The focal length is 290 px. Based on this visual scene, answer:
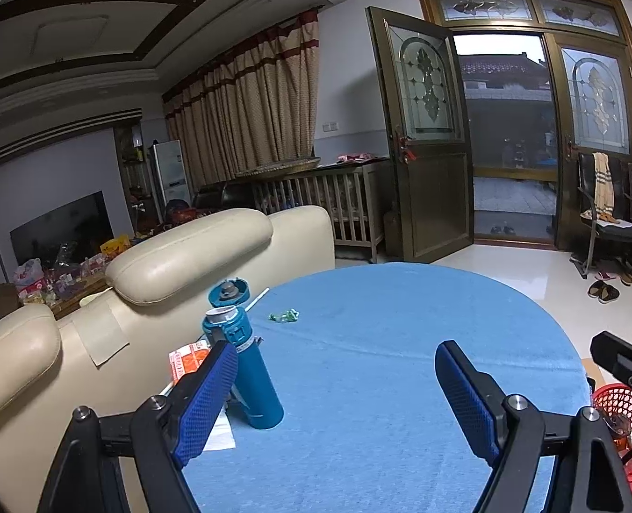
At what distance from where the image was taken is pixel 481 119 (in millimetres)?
2176

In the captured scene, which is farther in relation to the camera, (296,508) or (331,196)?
(331,196)

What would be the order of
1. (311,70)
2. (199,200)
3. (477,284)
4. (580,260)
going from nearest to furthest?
1. (477,284)
2. (580,260)
3. (311,70)
4. (199,200)

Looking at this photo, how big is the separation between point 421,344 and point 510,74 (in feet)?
9.14

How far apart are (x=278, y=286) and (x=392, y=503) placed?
70.4 centimetres

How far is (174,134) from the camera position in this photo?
12.472 ft

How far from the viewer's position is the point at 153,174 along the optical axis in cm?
372.2

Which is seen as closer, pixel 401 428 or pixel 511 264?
pixel 401 428

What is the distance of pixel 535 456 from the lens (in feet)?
0.14

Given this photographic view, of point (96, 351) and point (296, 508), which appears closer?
point (296, 508)

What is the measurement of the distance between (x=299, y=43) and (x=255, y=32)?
2.266 ft

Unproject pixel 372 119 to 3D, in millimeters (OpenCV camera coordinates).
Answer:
(520, -1316, 2487)

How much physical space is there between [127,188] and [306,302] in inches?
166.76

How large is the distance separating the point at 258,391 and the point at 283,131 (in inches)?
118.56

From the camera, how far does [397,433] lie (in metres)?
0.35

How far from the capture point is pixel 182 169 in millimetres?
3936

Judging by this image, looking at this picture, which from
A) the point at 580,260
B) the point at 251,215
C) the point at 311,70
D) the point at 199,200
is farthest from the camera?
the point at 199,200

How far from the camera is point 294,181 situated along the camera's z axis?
240.3 centimetres

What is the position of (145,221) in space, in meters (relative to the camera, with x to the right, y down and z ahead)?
(-2.634, -0.553, 3.853)

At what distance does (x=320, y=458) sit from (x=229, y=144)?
3624 mm

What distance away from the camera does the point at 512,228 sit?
248.1 centimetres

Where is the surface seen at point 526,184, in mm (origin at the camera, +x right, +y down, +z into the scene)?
(2053, -736, 2214)

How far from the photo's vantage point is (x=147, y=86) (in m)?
3.31
